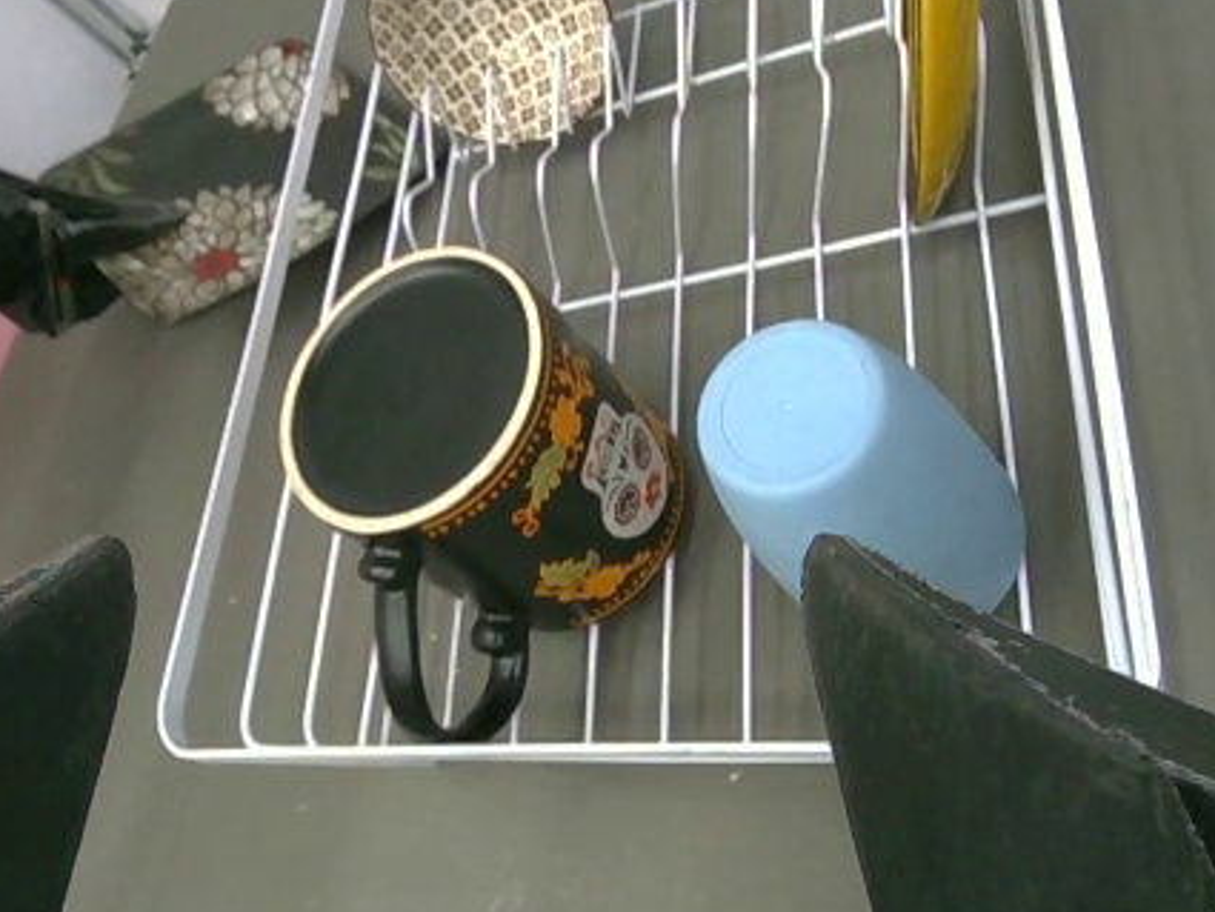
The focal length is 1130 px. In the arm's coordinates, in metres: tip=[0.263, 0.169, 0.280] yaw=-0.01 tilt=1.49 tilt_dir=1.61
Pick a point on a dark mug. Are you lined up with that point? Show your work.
Dark mug: at (458, 433)
Going straight down, the gripper lands at: (944, 894)
Gap right in the picture ≈ -0.085 m
Gap up in the picture ≈ 0.119 m
Picture right, in the arm's axes = (cos(yaw), sin(yaw)) = (cos(-0.01), sin(-0.01)) = (1.000, -0.010)
Picture up, in the arm's axes = (-sin(yaw), cos(yaw)) = (0.010, 1.000)
Move = gap right · picture right + gap up · picture up = -0.085 · (1.000, -0.010) + 0.119 · (0.010, 1.000) = (-0.084, 0.120) m
Goal = tip + move = (0.263, 0.169) + (-0.084, 0.120) = (0.179, 0.289) m
Distance to move = √((-0.084)² + 0.120²) = 0.146 m
Lined up (within 0.02 m)? 0.146 ≥ 0.02, so no
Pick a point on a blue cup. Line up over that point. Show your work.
Blue cup: at (827, 438)
Going straight down, the gripper lands at: (944, 894)
Gap right in the picture ≈ 0.021 m, after correcting for the viewing angle (in raw pixels, the point is left of the landing spot)
Gap up in the picture ≈ 0.084 m
Picture right, in the arm's axes = (cos(yaw), sin(yaw)) = (cos(-0.01), sin(-0.01)) = (1.000, -0.010)
Picture up, in the arm's axes = (-sin(yaw), cos(yaw)) = (0.010, 1.000)
Move = gap right · picture right + gap up · picture up = 0.021 · (1.000, -0.010) + 0.084 · (0.010, 1.000) = (0.022, 0.084) m
Goal = tip + move = (0.263, 0.169) + (0.022, 0.084) = (0.285, 0.253) m
Distance to move = √(0.022² + 0.084²) = 0.087 m
Lined up already (within 0.02 m)? 0.087 ≥ 0.02, so no
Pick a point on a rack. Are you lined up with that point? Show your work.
Rack: at (727, 204)
Going straight down, the gripper lands at: (944, 894)
Gap right in the picture ≈ -0.026 m
Gap up in the picture ≈ 0.285 m
Picture right, in the arm's axes = (cos(yaw), sin(yaw)) = (cos(-0.01), sin(-0.01)) = (1.000, -0.010)
Picture up, in the arm's axes = (-sin(yaw), cos(yaw)) = (0.010, 1.000)
Move = gap right · picture right + gap up · picture up = -0.026 · (1.000, -0.010) + 0.285 · (0.010, 1.000) = (-0.023, 0.285) m
Goal = tip + move = (0.263, 0.169) + (-0.023, 0.285) = (0.240, 0.454) m
Distance to move = √((-0.023)² + 0.285²) = 0.286 m
Lined up (within 0.02 m)? 0.286 ≥ 0.02, so no
